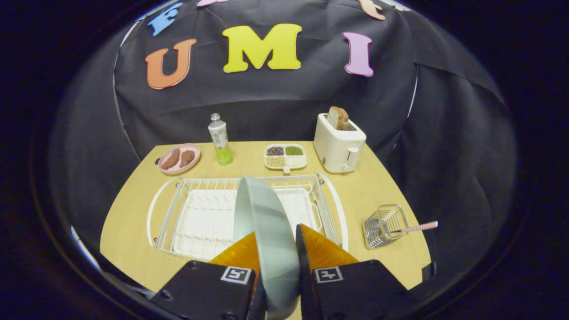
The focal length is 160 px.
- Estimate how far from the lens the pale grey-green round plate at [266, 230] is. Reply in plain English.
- The pale grey-green round plate at [266, 230] lies at roughly 3.7 inches from the camera.
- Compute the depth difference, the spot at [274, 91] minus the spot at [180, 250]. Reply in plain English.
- The spot at [274, 91] is more remote from the camera than the spot at [180, 250] by 15.5 inches.
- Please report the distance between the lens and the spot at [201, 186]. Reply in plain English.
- The spot at [201, 186] sits 17.8 inches from the camera.
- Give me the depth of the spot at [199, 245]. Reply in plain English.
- From the look of it, the spot at [199, 245] is 11.0 inches from the camera.
